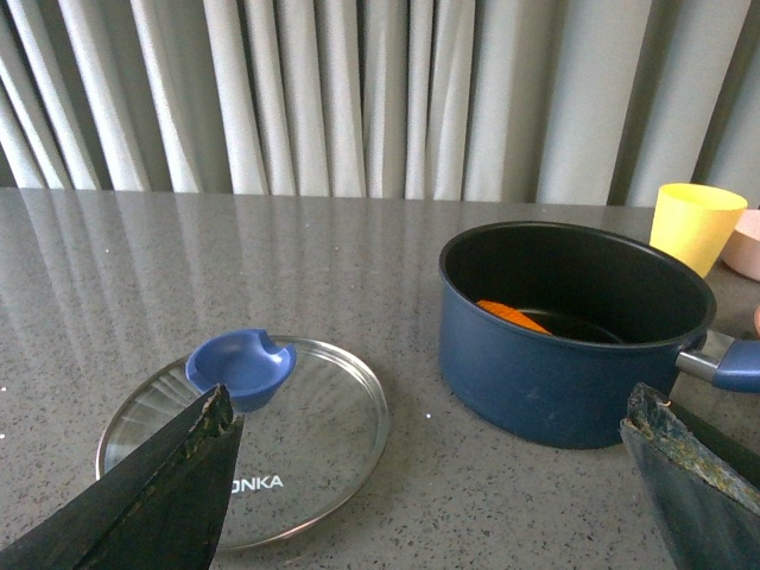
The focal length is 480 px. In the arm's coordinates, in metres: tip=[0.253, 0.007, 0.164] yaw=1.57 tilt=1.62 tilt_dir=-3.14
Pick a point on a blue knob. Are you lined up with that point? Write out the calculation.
Blue knob: pixel (242, 366)
Where the gripper would land if it went straight down: below the image
Error right in the image ≈ -0.087 m
Error up in the image ≈ 0.153 m
Image right, in the arm's axes = (cos(yaw), sin(yaw)) = (cos(1.57), sin(1.57)) = (0.001, 1.000)
Image up, in the arm's axes = (-sin(yaw), cos(yaw)) = (-1.000, 0.001)
Move = error right × image right + error up × image up = -0.087 × (0.001, 1.000) + 0.153 × (-1.000, 0.001) = (-0.153, -0.087) m
Goal = tip + move = (0.253, 0.007) + (-0.153, -0.087) = (0.100, -0.080) m
Length of the move = √((-0.153)² + (-0.087)²) = 0.176 m
Lined up (within 0.02 m)? 0.176 ≥ 0.02, so no
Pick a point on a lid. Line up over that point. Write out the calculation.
Lid: pixel (308, 439)
Where the gripper would land if it went straight down: below the image
Error right in the image ≈ -0.047 m
Error up in the image ≈ 0.136 m
Image right, in the arm's axes = (cos(yaw), sin(yaw)) = (cos(1.57), sin(1.57)) = (0.001, 1.000)
Image up, in the arm's axes = (-sin(yaw), cos(yaw)) = (-1.000, 0.001)
Move = error right × image right + error up × image up = -0.047 × (0.001, 1.000) + 0.136 × (-1.000, 0.001) = (-0.136, -0.047) m
Goal = tip + move = (0.253, 0.007) + (-0.136, -0.047) = (0.117, -0.040) m
Length of the move = √((-0.136)² + (-0.047)²) = 0.144 m
Lined up before moving (within 0.02 m)? 0.144 ≥ 0.02, so no
